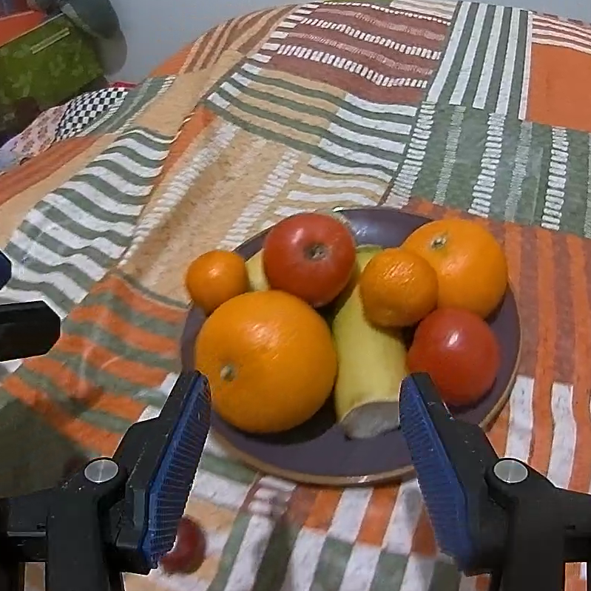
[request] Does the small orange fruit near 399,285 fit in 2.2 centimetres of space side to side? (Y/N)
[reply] N.
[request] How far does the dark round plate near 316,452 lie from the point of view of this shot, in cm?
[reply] Roughly 20.3 centimetres.
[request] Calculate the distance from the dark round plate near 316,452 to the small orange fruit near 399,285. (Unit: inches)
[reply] It's about 3.4 inches.
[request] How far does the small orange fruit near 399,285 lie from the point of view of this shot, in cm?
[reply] Depth: 20.1 centimetres.
